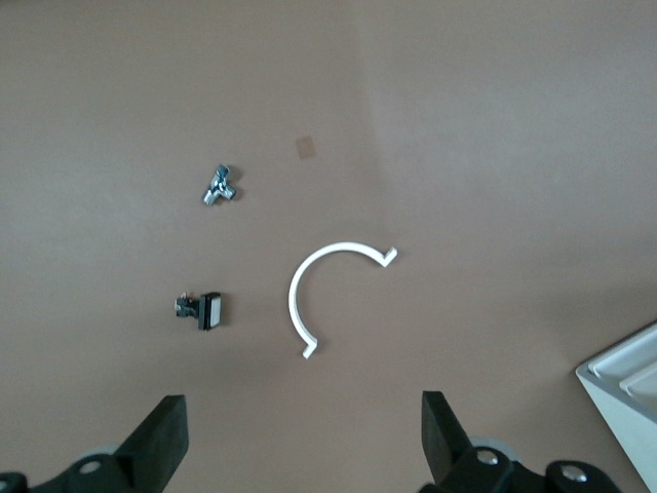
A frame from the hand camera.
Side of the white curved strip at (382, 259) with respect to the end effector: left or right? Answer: Right.
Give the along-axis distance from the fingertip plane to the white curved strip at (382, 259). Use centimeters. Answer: 38.6 centimeters.
